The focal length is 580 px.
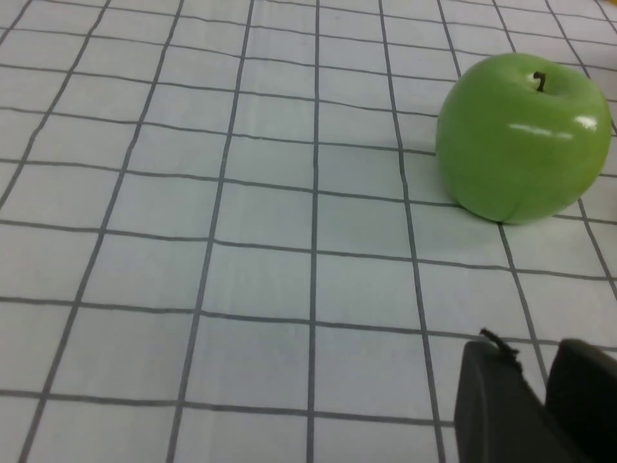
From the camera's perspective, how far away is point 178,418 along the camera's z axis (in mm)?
215

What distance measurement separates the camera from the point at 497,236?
30.5 centimetres

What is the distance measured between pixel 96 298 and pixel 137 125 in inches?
4.76

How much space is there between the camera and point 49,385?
0.218 meters

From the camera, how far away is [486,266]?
0.290 metres

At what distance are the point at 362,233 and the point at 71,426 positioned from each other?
0.516 ft

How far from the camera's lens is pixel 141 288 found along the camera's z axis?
0.830ft

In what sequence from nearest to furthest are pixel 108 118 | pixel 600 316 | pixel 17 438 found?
pixel 17 438 < pixel 600 316 < pixel 108 118

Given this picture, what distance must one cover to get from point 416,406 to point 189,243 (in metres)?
0.125

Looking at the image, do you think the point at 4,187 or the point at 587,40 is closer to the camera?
the point at 4,187

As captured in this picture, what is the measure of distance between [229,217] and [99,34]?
0.622ft

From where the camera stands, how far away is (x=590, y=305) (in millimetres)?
281

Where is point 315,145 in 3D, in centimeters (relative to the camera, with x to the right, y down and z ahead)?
(0.4, -5.0, 33.7)

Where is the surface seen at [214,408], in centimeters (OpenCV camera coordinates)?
(-3.6, 6.7, 22.0)

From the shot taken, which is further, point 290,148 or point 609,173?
point 609,173

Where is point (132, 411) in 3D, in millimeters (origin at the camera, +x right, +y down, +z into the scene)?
(-66, 67, 215)

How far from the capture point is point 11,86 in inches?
13.35

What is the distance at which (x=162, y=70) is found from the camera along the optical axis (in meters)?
0.369

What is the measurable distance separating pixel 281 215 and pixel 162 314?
81 mm

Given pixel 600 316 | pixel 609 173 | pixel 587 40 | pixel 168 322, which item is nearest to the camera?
pixel 168 322

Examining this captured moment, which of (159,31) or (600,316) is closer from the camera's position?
(600,316)

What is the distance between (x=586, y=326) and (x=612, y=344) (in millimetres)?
13

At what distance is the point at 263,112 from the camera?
0.352 meters
